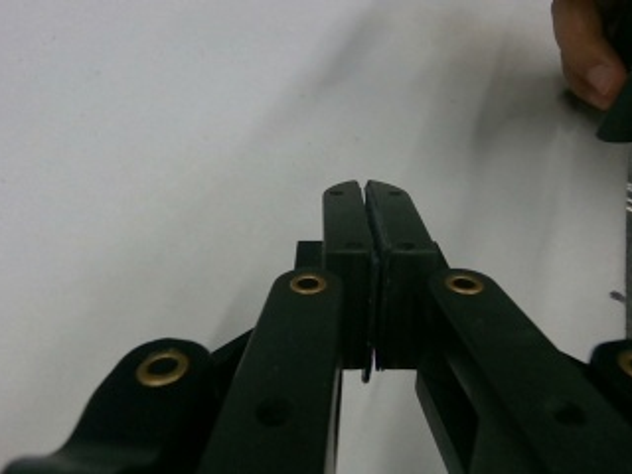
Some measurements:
range delta the spot at column 320, row 135 minus the spot at column 516, row 439 - 15.0 cm
direct distance the spot at column 338, row 24–the spot at column 372, row 176 - 10.9 cm
distance the spot at column 320, row 135 to the spot at column 16, row 350 - 14.1 cm
camera-nearest of the spot at column 338, row 24 and the spot at column 569, row 24 - The spot at column 569, row 24
the spot at column 516, row 439–the spot at column 569, row 24 distance - 20.2 cm
the spot at column 16, row 350 rearward offset from the spot at column 192, row 358 - 7.4 cm
depth at the spot at column 372, row 176 - 18.9 cm
